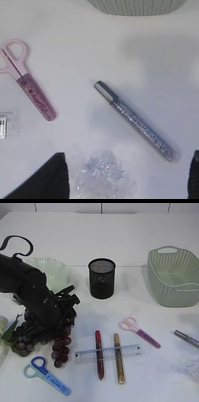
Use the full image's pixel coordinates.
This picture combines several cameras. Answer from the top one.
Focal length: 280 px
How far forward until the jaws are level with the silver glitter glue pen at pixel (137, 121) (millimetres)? Approx. 183 mm
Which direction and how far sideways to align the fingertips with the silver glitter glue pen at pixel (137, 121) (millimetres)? 15 mm to the right
